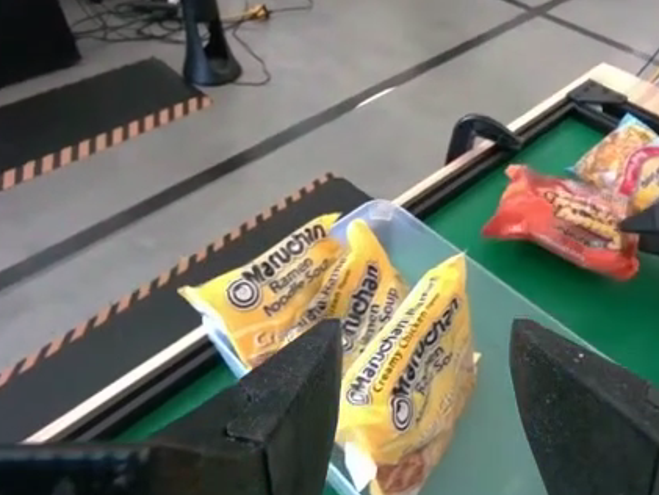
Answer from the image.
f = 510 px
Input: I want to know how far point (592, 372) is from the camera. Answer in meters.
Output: Approximately 0.074 m.
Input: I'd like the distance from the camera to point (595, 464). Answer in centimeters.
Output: Approximately 6.7 cm.
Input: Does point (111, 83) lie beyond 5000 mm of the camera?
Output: No.
